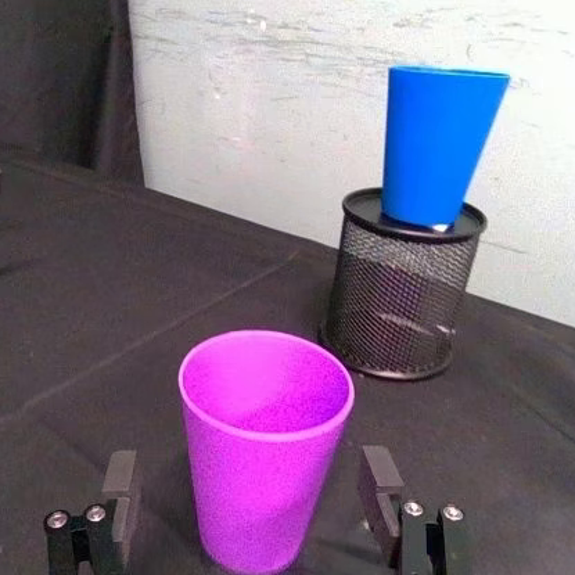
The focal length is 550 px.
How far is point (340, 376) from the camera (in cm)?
20.5
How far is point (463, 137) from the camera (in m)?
0.283
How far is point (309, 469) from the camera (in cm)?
18.3
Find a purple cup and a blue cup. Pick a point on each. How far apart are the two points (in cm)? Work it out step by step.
Purple cup: at (268, 396), depth ≈ 23.7 cm
Blue cup: at (439, 110), depth ≈ 27.9 cm
Gap across the image ≈ 16.7 cm
Depth gap = 27.9 - 23.7 = 4.2 cm
Distance = sqrt(gap across the image^2 + depth gap^2) = sqrt(16.7^2 + 4.2^2) = 17.2 cm
